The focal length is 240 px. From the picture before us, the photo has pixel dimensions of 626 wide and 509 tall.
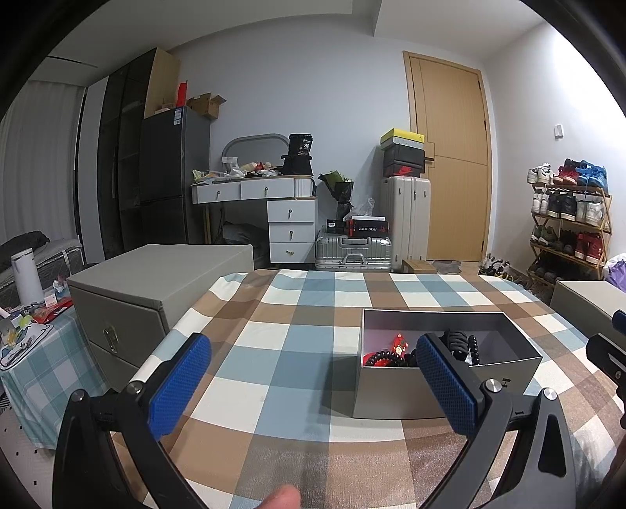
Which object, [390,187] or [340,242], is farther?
[390,187]

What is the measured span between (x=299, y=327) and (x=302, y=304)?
7.5 centimetres

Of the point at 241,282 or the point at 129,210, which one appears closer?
the point at 241,282

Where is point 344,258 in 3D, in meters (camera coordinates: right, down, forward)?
(0.186, -0.055, 1.454)

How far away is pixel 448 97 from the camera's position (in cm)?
160.2

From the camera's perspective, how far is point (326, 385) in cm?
22.4

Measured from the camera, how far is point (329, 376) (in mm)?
237

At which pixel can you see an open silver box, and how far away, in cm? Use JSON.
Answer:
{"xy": [394, 393], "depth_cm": 16.3}

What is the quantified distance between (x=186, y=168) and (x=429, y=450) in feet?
6.688

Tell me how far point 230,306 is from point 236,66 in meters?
2.465

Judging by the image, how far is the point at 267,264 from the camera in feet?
6.022

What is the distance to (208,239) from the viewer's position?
1877 mm

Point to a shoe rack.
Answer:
(567, 231)

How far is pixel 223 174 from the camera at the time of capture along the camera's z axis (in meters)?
1.610

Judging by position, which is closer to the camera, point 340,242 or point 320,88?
point 340,242

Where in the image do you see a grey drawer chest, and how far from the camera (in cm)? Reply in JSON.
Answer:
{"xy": [157, 289], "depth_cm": 33.1}

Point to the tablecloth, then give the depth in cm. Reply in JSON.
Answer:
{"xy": [297, 345], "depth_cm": 29.0}

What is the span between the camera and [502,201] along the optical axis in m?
1.752

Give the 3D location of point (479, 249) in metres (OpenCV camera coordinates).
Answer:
(1.696, -0.182, 2.043)

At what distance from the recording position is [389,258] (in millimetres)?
1435

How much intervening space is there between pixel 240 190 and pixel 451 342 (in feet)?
5.422
